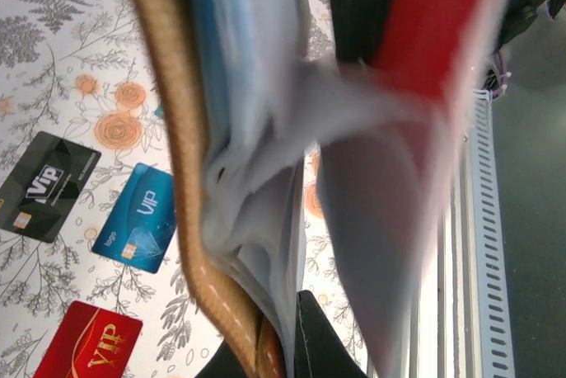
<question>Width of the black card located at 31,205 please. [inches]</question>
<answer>About 2.1 inches, judging by the image.</answer>
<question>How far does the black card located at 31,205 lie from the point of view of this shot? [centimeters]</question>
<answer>The black card located at 31,205 sits about 27.6 centimeters away.</answer>
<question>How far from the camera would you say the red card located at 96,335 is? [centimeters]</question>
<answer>The red card located at 96,335 sits about 25.7 centimeters away.</answer>
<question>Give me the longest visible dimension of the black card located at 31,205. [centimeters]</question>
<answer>Estimated 8.3 centimeters.</answer>
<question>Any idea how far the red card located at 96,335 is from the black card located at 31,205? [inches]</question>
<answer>I'd say 4.4 inches.</answer>
